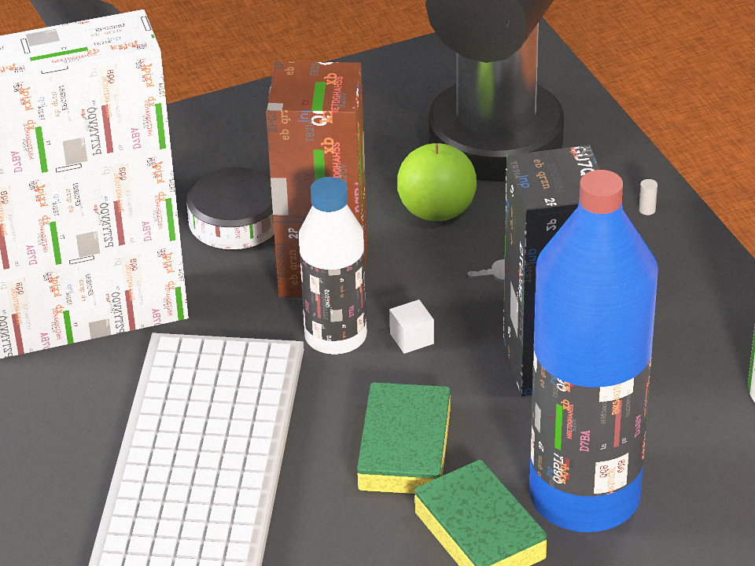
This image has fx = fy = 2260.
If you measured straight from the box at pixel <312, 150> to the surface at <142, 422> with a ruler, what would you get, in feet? about 0.9ft
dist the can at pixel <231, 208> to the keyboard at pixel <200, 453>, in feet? about 1.0ft
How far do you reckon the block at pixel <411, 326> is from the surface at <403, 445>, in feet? about 0.5ft
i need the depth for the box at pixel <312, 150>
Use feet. about 6.1ft
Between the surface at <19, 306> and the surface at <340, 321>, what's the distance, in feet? about 0.9ft
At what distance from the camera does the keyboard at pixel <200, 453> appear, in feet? about 5.9ft
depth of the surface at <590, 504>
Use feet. about 5.7ft
